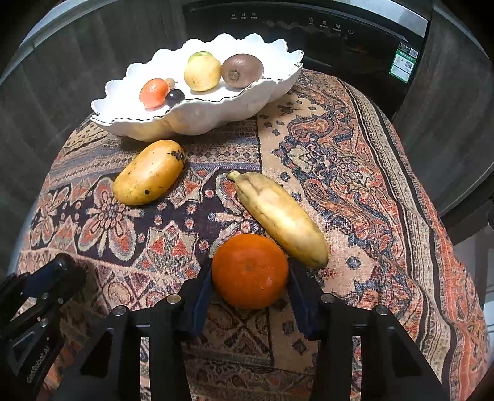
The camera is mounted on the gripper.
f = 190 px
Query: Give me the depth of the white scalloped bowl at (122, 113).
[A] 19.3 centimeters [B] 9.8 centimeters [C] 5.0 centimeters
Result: [A]
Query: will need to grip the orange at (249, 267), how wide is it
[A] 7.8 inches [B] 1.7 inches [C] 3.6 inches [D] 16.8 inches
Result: [B]
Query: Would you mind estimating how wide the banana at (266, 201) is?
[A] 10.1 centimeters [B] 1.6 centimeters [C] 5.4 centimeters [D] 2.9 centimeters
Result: [D]
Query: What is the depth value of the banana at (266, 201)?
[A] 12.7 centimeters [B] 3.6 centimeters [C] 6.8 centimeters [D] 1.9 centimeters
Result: [A]
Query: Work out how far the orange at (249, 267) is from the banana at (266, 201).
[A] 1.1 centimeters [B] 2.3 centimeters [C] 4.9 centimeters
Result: [C]
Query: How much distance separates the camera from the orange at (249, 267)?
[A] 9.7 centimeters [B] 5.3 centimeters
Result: [A]
